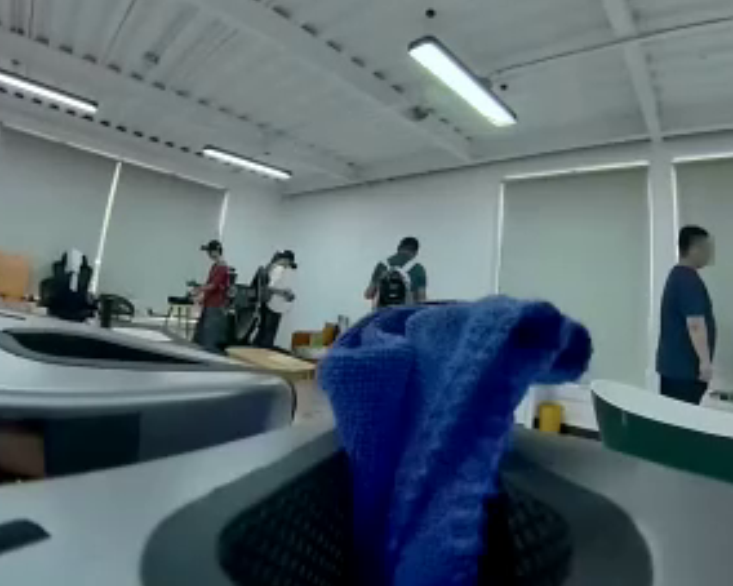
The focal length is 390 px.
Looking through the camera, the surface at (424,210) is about 457 centimetres away.
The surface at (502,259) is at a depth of 400 centimetres.
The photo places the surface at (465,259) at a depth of 416 centimetres.
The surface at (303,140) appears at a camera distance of 450 centimetres.
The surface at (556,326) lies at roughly 8 centimetres from the camera.
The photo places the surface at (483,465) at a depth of 7 centimetres.
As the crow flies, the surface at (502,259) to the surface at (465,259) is 40 centimetres.
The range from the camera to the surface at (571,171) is 347 centimetres.
